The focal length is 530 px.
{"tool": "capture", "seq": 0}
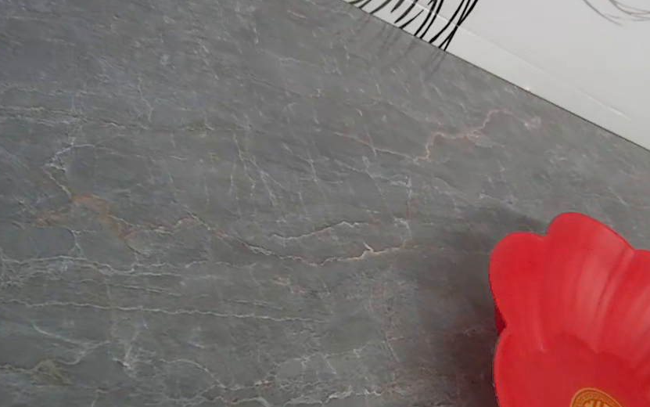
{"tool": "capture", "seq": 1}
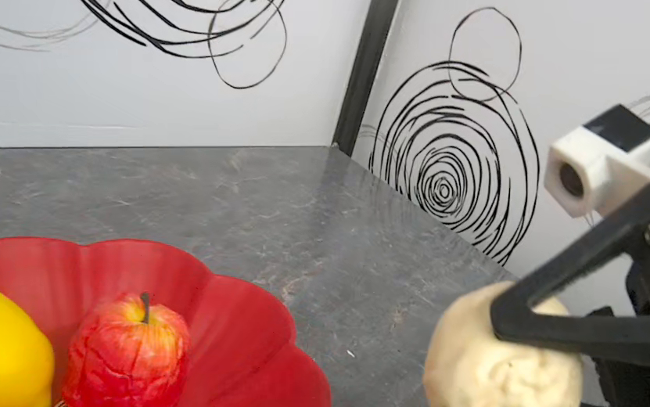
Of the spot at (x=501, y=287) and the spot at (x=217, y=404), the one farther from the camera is the spot at (x=217, y=404).
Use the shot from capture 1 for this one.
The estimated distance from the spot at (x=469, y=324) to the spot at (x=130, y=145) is sixty-one centimetres.
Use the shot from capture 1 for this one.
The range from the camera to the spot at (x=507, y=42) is seventy-five centimetres.
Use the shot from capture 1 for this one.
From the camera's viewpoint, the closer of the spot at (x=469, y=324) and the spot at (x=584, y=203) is the spot at (x=469, y=324).
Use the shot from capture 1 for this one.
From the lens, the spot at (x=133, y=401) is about thirty centimetres away.
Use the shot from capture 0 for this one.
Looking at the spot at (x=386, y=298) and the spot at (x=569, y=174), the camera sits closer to the spot at (x=386, y=298).
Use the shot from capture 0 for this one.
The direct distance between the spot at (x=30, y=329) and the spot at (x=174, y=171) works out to eleven centimetres.
